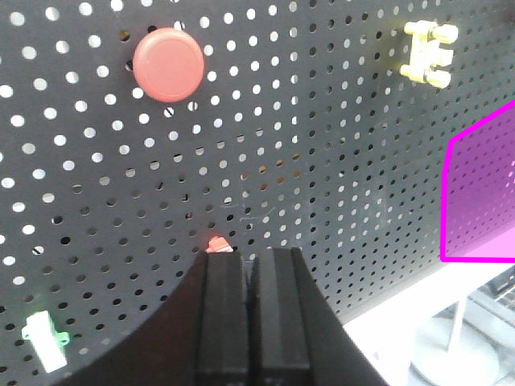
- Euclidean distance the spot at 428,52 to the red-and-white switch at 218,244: 21.1 centimetres
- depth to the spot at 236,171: 28.9 centimetres
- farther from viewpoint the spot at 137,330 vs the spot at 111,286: the spot at 111,286
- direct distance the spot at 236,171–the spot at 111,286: 12.0 centimetres
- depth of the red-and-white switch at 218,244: 30.0 centimetres
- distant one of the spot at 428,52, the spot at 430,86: the spot at 430,86
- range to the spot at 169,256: 29.0 centimetres
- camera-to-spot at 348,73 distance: 30.4 centimetres
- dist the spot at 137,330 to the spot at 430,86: 35.7 centimetres
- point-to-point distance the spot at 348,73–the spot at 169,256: 19.2 centimetres
